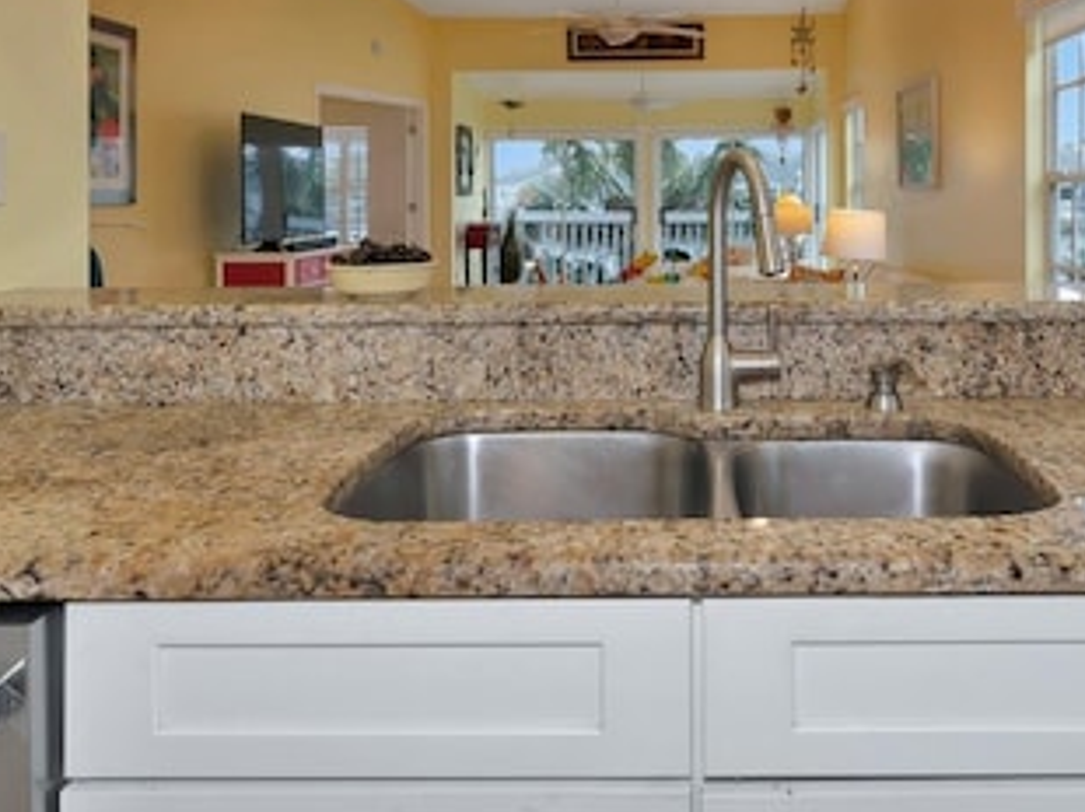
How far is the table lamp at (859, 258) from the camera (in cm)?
412.1
